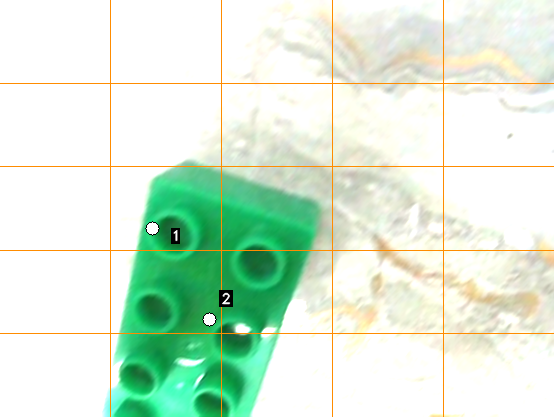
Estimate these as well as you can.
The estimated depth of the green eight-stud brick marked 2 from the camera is 10.0cm.
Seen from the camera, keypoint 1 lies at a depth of 9.4cm.
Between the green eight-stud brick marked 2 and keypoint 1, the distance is 2.2cm.
